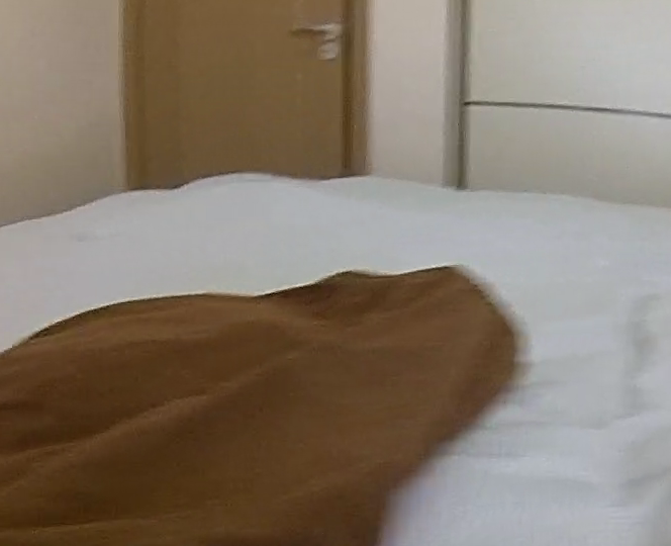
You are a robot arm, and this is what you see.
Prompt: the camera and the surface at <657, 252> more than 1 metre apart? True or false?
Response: False

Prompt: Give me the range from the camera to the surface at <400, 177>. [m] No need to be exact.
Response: ~2.3 metres

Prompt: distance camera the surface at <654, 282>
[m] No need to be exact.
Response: ~0.6 metres

